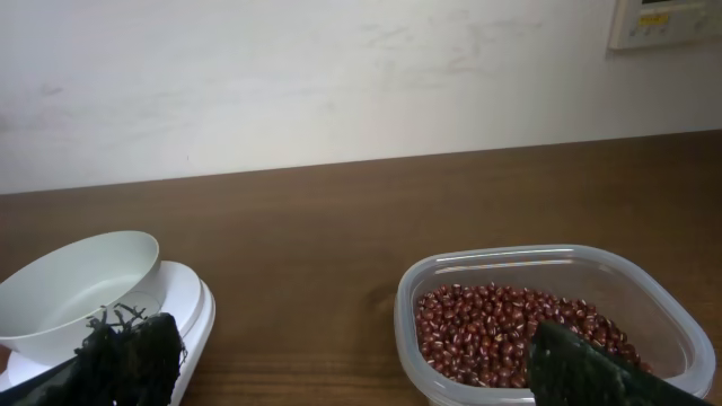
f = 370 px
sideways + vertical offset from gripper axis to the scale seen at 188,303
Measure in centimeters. Left by 14.6 cm / down by 13.7 cm
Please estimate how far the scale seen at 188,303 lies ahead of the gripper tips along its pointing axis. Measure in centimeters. About 17.4 cm
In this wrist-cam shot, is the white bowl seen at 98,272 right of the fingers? No
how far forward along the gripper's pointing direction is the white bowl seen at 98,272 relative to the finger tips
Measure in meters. About 0.201 m
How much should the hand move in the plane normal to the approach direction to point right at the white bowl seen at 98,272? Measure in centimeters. Left by 23.8 cm / down by 12.4 cm
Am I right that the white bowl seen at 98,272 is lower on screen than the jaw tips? No
